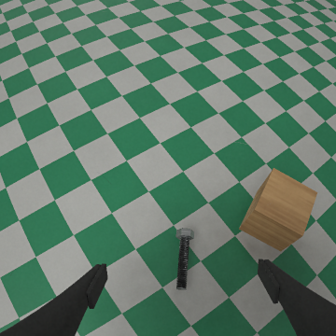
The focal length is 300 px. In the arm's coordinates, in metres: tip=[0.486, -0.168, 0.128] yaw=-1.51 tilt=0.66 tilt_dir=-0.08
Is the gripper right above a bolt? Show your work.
Bolt: pixel (183, 256)
Going straight down, the gripper lands at: (174, 284)
Gap right in the picture ≈ 0.004 m
Gap up in the picture ≈ 0.016 m
Picture right, in the arm's axes = (cos(yaw), sin(yaw)) = (cos(-1.51), sin(-1.51)) = (0.061, -0.998)
Picture up, in the arm's axes = (-sin(yaw), cos(yaw)) = (0.998, 0.061)
Move = gap right × picture right + gap up × picture up = 0.004 × (0.061, -0.998) + 0.016 × (0.998, 0.061) = (0.016, -0.003) m
Goal = tip + move = (0.486, -0.168) + (0.016, -0.003) = (0.502, -0.171) m
Length of the move = √(0.016² + (-0.003)²) = 0.016 m
Lined up (within 0.02 m)? 0.016 < 0.02, so yes
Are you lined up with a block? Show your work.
Block: pixel (279, 211)
Going straight down, the gripper lands at: (174, 284)
Gap right in the picture ≈ 0.056 m
Gap up in the picture ≈ 0.034 m
Picture right, in the arm's axes = (cos(yaw), sin(yaw)) = (cos(-1.51), sin(-1.51)) = (0.061, -0.998)
Picture up, in the arm's axes = (-sin(yaw), cos(yaw)) = (0.998, 0.061)
Move = gap right × picture right + gap up × picture up = 0.056 × (0.061, -0.998) + 0.034 × (0.998, 0.061) = (0.037, -0.054) m
Goal = tip + move = (0.486, -0.168) + (0.037, -0.054) = (0.523, -0.222) m
Length of the move = √(0.037² + (-0.054)²) = 0.065 m
Lined up (within 0.02 m)? 0.065 ≥ 0.02, so no
